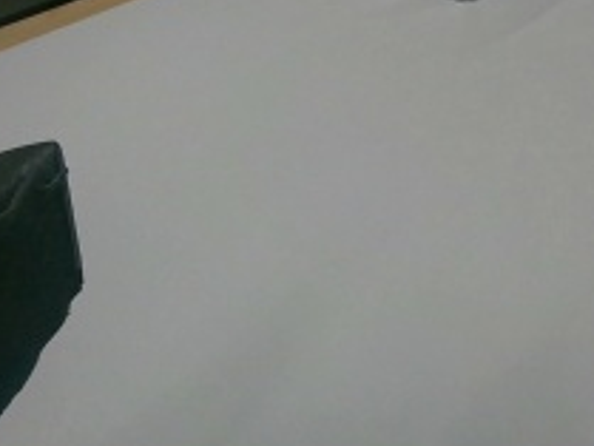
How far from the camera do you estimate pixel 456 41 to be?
36.2cm

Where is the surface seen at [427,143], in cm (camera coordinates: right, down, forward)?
(6.1, -3.7, 28.5)

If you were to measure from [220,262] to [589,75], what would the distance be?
22.0 cm

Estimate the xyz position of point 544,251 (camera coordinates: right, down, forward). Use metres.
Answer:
(0.092, 0.011, 0.225)

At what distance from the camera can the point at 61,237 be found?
0.086 metres

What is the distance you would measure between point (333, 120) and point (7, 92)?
20.2 centimetres

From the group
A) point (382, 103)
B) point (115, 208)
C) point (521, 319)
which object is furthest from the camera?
point (382, 103)

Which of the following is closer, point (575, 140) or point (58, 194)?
point (58, 194)

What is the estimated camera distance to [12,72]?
39.1 cm

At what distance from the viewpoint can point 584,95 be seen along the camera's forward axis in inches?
11.89

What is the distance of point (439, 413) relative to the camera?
0.593ft

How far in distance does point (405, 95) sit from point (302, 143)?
0.216 ft

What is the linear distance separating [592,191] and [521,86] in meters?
0.090

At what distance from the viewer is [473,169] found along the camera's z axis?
0.266 meters

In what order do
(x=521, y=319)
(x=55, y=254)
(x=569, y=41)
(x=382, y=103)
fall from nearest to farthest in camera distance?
1. (x=55, y=254)
2. (x=521, y=319)
3. (x=382, y=103)
4. (x=569, y=41)

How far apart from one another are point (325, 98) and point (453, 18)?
12.3 centimetres

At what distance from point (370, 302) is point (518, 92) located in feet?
0.527

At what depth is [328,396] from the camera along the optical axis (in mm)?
190

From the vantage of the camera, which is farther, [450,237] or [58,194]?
[450,237]

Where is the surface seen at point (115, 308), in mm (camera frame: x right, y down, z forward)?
(-65, 30, 227)

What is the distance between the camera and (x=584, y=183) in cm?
25.1

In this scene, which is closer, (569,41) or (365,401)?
(365,401)

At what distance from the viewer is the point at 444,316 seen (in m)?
0.207
